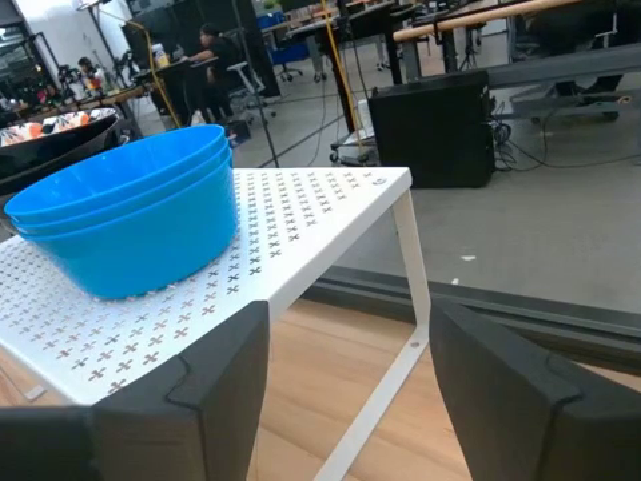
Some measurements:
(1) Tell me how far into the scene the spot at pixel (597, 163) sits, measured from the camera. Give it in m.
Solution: The depth is 2.458 m.
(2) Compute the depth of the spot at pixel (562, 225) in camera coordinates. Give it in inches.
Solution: Roughly 80.4 in.
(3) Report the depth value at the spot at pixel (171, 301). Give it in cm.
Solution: It's about 21.4 cm away.
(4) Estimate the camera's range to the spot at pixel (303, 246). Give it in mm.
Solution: Close to 228 mm.
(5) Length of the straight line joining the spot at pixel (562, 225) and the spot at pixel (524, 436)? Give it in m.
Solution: It's about 2.263 m.
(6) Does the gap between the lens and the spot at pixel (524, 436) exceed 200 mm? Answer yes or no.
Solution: no
